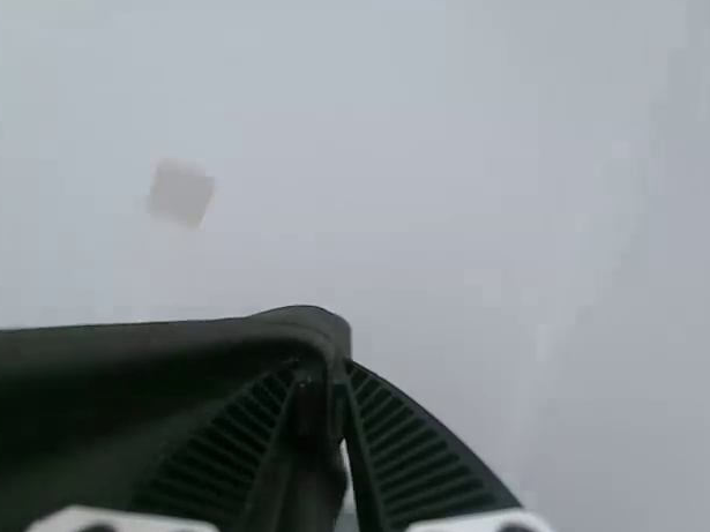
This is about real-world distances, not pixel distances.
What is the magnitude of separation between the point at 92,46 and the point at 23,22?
2.42 inches

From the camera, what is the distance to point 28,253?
1.736 ft

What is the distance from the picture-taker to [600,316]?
0.573 metres

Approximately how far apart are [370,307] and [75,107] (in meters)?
0.354

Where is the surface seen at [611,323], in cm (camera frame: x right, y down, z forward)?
(28.2, 6.3, 56.9)

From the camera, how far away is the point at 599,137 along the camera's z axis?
0.547 m

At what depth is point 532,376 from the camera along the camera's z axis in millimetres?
596

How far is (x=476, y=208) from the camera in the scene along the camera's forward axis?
1.846 ft

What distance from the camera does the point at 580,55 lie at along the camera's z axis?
1.753 feet

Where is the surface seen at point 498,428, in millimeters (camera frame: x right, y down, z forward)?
(170, 193, 615)

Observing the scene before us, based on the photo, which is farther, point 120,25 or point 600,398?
point 600,398

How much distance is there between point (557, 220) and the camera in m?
0.564

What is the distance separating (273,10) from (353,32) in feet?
0.270

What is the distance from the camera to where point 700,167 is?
0.537 meters

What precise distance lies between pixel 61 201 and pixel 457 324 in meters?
0.432
